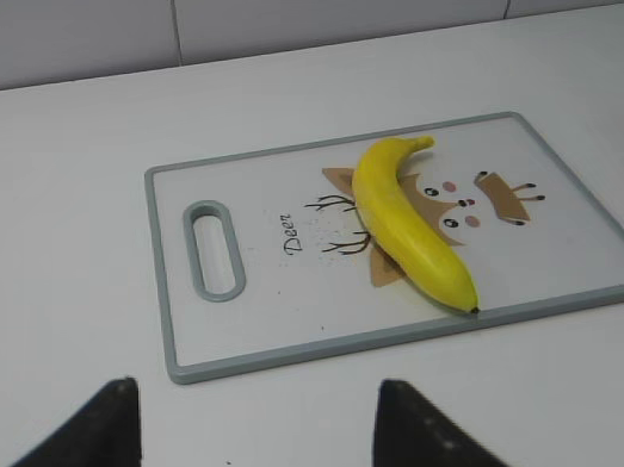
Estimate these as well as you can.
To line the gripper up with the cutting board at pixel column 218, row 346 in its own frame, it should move 2.3 centimetres to the left and 12.2 centimetres down.
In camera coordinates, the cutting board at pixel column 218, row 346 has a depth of 40.9 centimetres.
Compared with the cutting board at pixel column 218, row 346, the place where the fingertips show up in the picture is lower.
